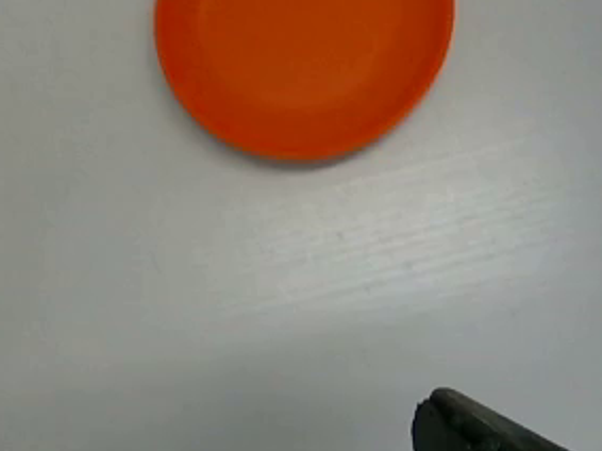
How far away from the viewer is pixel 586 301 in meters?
0.449

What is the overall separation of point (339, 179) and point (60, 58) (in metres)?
0.169

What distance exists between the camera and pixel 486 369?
0.446 m

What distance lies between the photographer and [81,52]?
18.18 inches

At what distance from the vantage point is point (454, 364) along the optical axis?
44.7 cm

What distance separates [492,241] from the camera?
45.1 cm

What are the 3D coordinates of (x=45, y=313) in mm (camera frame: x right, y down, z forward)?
(-143, 49, 452)

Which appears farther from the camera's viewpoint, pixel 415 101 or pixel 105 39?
pixel 105 39

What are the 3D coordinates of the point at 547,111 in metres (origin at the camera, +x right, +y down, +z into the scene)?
(0.124, -0.057, 0.456)

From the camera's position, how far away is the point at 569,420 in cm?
44.5

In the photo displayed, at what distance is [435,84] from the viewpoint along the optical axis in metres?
0.457

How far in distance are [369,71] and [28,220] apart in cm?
20.1

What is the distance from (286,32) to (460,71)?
0.093 meters

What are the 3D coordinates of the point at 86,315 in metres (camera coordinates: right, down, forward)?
(-0.119, 0.050, 0.451)

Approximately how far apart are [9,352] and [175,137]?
152mm

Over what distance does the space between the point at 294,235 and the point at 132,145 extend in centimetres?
10.1

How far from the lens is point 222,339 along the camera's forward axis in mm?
449

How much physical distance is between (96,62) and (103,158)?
54mm

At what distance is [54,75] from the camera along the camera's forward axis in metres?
0.461
